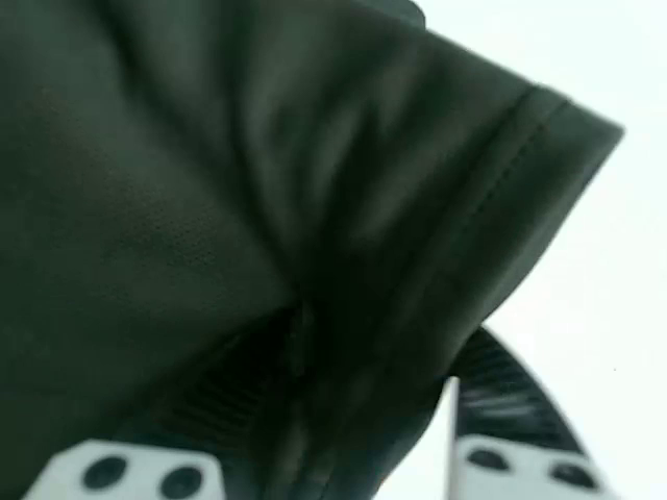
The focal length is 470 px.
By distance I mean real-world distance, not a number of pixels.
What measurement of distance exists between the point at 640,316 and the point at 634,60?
137 mm

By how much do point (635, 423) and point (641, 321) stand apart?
5.8 cm

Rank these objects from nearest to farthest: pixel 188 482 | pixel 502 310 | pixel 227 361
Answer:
pixel 188 482 → pixel 227 361 → pixel 502 310

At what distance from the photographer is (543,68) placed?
23.1cm

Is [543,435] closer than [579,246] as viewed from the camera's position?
Yes

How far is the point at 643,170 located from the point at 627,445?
152 millimetres

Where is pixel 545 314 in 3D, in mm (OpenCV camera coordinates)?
(103, 32, 240)

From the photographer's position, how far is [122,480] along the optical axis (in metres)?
0.069

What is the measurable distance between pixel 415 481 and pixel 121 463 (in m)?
0.181

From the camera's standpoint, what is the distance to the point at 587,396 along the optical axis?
0.251 meters

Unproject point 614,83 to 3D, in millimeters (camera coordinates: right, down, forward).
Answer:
(140, -86, 244)

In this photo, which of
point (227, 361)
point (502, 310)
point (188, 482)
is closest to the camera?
point (188, 482)

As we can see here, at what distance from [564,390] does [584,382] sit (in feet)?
0.042

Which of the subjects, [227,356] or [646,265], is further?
[646,265]

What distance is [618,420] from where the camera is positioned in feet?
0.848

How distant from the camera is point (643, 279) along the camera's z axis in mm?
258

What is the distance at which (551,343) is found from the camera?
243 millimetres

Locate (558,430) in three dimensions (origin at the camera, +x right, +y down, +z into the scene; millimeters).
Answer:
(38, 32, 84)

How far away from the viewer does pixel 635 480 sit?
26.5 centimetres

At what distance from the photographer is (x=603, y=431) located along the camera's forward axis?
256mm

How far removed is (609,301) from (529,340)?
0.052 meters

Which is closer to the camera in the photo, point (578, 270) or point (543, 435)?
point (543, 435)

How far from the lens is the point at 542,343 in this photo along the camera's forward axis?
241 mm
